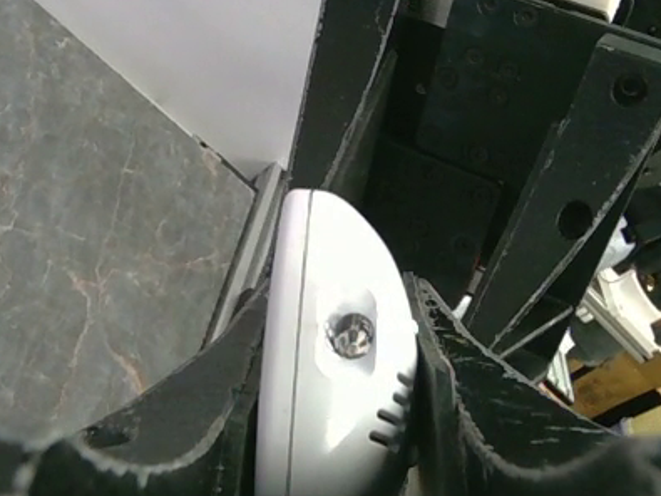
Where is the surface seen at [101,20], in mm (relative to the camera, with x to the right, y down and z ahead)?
(-229, -227, 714)

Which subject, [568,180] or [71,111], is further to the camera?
[71,111]

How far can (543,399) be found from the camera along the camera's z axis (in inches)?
3.41

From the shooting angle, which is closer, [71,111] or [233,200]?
[71,111]

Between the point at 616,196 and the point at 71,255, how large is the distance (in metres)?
0.448

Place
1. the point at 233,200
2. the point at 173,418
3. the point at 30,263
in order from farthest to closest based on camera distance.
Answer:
the point at 233,200
the point at 30,263
the point at 173,418

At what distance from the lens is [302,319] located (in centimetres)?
9.5

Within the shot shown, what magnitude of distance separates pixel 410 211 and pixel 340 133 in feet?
0.136

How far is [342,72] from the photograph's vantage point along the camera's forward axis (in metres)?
0.187

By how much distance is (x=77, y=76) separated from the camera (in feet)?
2.119

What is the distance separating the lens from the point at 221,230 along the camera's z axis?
0.685 m

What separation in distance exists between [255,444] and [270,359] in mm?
11

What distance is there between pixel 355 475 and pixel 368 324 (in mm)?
19

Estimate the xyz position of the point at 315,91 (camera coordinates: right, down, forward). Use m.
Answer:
(-0.004, -0.042, 0.189)

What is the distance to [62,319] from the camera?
1.647ft

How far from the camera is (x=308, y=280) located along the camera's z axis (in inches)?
3.76

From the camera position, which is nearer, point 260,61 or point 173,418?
point 173,418

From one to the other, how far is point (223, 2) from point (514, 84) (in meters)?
0.580

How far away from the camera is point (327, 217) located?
9.8 cm

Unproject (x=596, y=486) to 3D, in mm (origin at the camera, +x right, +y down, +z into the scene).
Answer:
(15, 14, 42)

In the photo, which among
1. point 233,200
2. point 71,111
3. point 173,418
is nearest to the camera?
point 173,418

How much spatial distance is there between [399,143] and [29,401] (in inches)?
13.37

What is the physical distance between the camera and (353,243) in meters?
0.098
